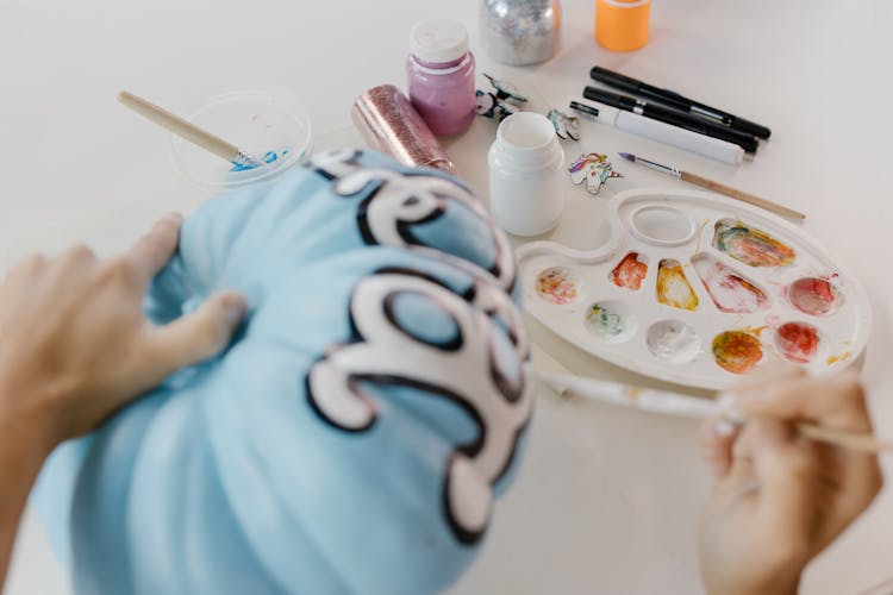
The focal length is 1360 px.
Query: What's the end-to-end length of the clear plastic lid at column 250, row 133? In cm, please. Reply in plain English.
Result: close to 10.2 centimeters
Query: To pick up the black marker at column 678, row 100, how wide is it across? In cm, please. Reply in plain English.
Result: It's about 1.0 centimeters across.
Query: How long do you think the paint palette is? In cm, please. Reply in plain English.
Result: Probably 21.7 centimeters.
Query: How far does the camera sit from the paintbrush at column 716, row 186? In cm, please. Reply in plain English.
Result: About 91.1 centimeters from the camera.
